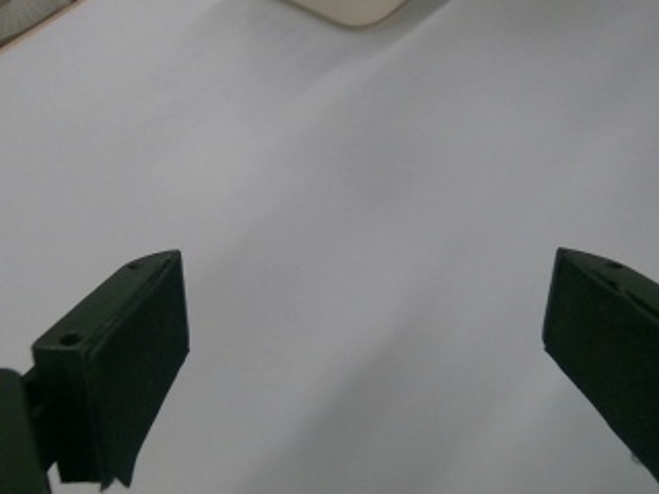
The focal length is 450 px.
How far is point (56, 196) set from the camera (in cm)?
24.3

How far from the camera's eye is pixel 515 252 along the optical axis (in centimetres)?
17.3

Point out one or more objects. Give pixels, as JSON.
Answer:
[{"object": "tray", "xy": [349, 7]}]

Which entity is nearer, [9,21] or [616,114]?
[616,114]

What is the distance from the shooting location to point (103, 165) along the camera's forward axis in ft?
0.814

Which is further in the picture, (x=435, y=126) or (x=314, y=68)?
(x=314, y=68)

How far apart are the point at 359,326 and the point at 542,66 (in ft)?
0.518

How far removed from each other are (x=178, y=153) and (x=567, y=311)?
208mm

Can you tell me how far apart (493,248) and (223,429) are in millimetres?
122

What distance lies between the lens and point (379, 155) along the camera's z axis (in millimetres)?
211

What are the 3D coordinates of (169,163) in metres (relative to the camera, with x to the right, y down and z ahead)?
(-0.086, -0.045, 0.237)

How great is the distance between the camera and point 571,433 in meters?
0.139

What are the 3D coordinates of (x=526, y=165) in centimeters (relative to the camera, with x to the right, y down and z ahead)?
(8.4, -3.5, 19.2)

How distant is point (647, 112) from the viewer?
0.194m

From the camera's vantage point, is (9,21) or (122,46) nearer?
(122,46)

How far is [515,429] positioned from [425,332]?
1.65 inches

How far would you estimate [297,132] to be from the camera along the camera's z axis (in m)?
0.230

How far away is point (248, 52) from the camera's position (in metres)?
0.274
